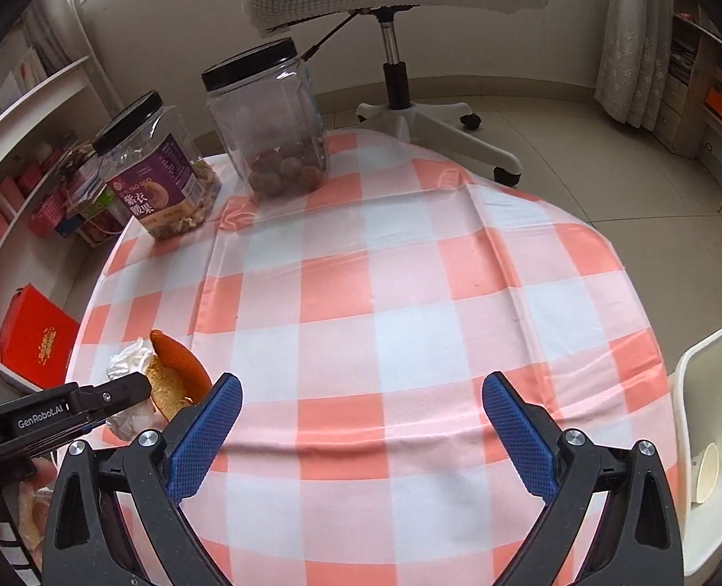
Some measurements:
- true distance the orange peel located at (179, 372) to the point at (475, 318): 19.5 cm
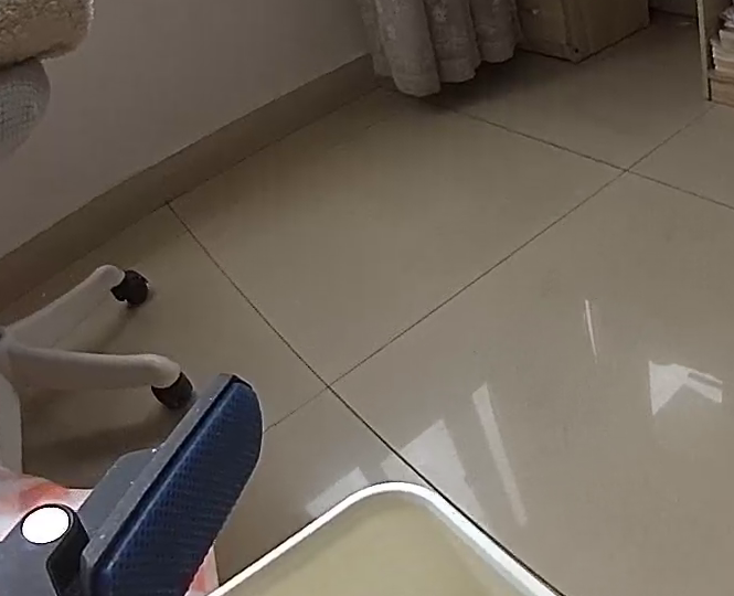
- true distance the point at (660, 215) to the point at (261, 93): 92.4 cm
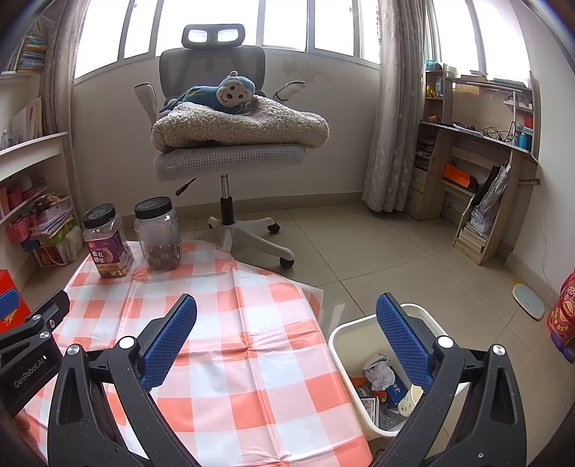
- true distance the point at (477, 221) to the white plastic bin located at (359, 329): 115.3 cm
